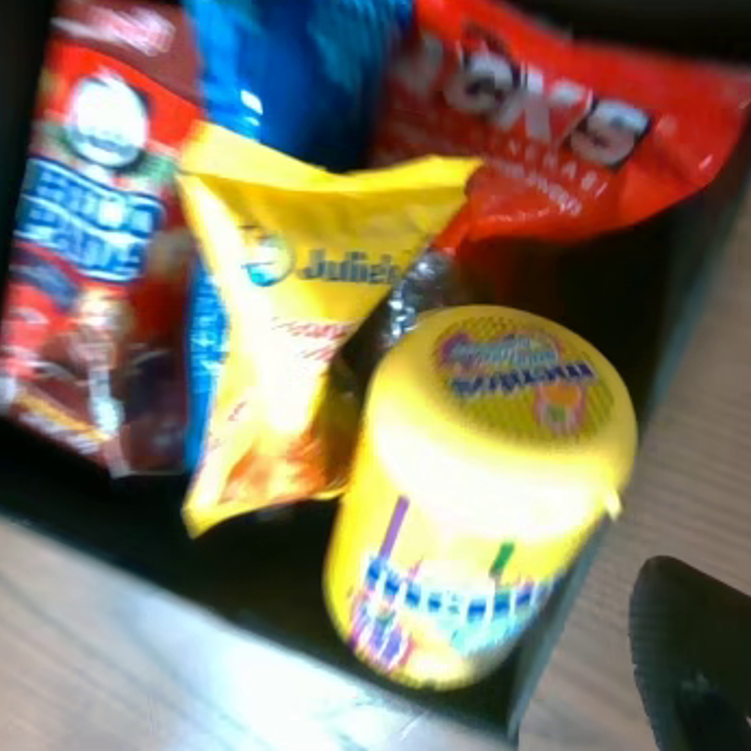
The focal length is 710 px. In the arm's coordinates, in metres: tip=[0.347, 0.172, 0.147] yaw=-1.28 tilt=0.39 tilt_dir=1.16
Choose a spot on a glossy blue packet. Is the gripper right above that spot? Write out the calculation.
Glossy blue packet: at (298, 27)
Going straight down, the gripper lands at: (367, 467)
Gap right in the picture ≈ -0.027 m
Gap up in the picture ≈ 0.101 m
Picture right, in the arm's axes = (cos(yaw), sin(yaw)) = (cos(-1.28), sin(-1.28)) = (0.287, -0.958)
Picture up, in the arm's axes = (-sin(yaw), cos(yaw)) = (0.958, 0.287)
Move = gap right · picture right + gap up · picture up = -0.027 · (0.287, -0.958) + 0.101 · (0.958, 0.287) = (0.089, 0.055) m
New position = tip + move = (0.347, 0.172) + (0.089, 0.055) = (0.436, 0.227) m
Length of the move = √(0.089² + 0.055²) = 0.105 m
Lined up (within 0.02 m)? 0.105 ≥ 0.02, so no
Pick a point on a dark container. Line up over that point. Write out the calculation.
Dark container: at (732, 14)
Going straight down, the gripper lands at: (367, 467)
Gap right in the picture ≈ 0.085 m
Gap up in the picture ≈ 0.111 m
Picture right, in the arm's axes = (cos(yaw), sin(yaw)) = (cos(-1.28), sin(-1.28)) = (0.287, -0.958)
Picture up, in the arm's axes = (-sin(yaw), cos(yaw)) = (0.958, 0.287)
Move = gap right · picture right + gap up · picture up = 0.085 · (0.287, -0.958) + 0.111 · (0.958, 0.287) = (0.131, -0.050) m
New position = tip + move = (0.347, 0.172) + (0.131, -0.050) = (0.478, 0.122) m
Length of the move = √(0.131² + (-0.050)²) = 0.140 m
Lined up before the move (within 0.02 m)? 0.140 ≥ 0.02, so no
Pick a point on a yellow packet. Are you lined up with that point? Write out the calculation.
Yellow packet: at (313, 237)
Going straight down, the gripper lands at: (367, 467)
Gap right in the picture ≈ -0.014 m
Gap up in the picture ≈ 0.049 m
Picture right, in the arm's axes = (cos(yaw), sin(yaw)) = (cos(-1.28), sin(-1.28)) = (0.287, -0.958)
Picture up, in the arm's axes = (-sin(yaw), cos(yaw)) = (0.958, 0.287)
Move = gap right · picture right + gap up · picture up = -0.014 · (0.287, -0.958) + 0.049 · (0.958, 0.287) = (0.043, 0.027) m
New position = tip + move = (0.347, 0.172) + (0.043, 0.027) = (0.390, 0.199) m
Length of the move = √(0.043² + 0.027²) = 0.051 m
Lined up (within 0.02 m)? 0.051 ≥ 0.02, so no
